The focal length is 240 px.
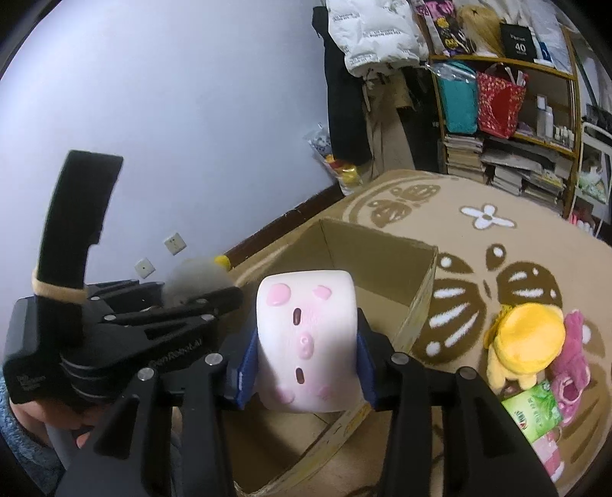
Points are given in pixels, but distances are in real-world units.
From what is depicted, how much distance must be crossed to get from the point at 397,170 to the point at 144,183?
1.025 meters

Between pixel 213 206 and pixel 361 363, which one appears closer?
pixel 361 363

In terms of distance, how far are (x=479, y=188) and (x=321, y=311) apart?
1.720 feet

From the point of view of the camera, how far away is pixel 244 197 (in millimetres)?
1150

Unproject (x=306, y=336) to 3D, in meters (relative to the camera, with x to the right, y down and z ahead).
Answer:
(0.000, 0.035, 0.095)

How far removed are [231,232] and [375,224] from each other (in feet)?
3.024

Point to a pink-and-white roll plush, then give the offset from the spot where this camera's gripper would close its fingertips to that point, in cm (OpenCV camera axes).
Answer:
(308, 340), offset (0.0, 0.0, -3.5)

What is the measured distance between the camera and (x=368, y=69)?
0.676 m

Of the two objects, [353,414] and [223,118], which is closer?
[353,414]

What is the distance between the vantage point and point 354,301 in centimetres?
10.4

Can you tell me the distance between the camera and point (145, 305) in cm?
15.2

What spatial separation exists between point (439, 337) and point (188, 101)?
118.0cm

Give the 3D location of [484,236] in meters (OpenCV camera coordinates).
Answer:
(0.292, -0.028, 0.303)

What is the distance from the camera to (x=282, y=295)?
105mm

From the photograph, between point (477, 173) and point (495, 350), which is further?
point (477, 173)

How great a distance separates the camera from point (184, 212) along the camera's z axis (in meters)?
1.012

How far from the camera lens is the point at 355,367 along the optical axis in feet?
0.310

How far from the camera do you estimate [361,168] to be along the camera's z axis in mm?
1128

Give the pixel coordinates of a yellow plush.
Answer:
(524, 340)

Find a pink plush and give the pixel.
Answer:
(572, 363)
